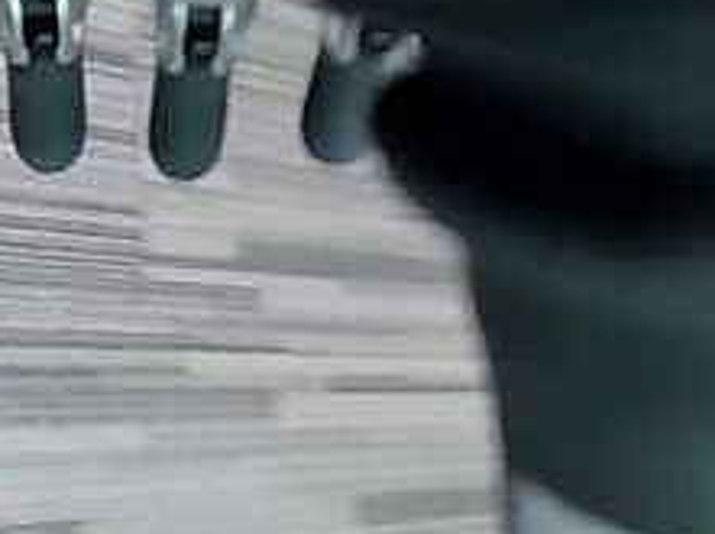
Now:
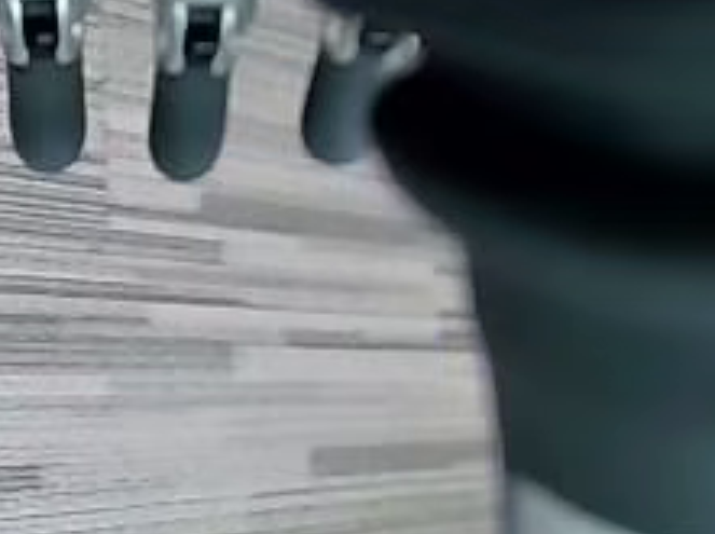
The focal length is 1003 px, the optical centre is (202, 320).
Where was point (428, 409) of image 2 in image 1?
[474, 452]
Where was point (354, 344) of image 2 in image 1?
[395, 392]
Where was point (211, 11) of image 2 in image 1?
on the gripper
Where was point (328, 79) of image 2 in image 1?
on the gripper
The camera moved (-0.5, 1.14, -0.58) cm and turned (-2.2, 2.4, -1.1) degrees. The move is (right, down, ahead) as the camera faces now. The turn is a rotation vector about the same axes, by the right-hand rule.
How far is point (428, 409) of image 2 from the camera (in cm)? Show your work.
Same point in image 1: (474, 452)
Lens distortion: small
Without the rotation = (474, 452) rotated by (2.2, -2.4, 1.1) degrees = (426, 417)
Shift in y = 417 - 409 = 8 px, too small to triangulate
Depth: about 104.4 cm
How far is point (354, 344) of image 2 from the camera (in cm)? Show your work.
Same point in image 1: (395, 392)
Lens distortion: small
Without the rotation = (395, 392) rotated by (2.2, -2.4, 1.1) degrees = (350, 356)
Shift in y = 356 - 344 = 12 px
Pixels from centre = 356 - 320 = 36 px
Depth = (focal length * move down - pixels from centre * move ahead) / shift = (1003 * 1.14 - 36 * (-0.58)) / 12 = (1143.42 - (-20.88)) / 12 = 1164.3 / 12 = 97.0 cm
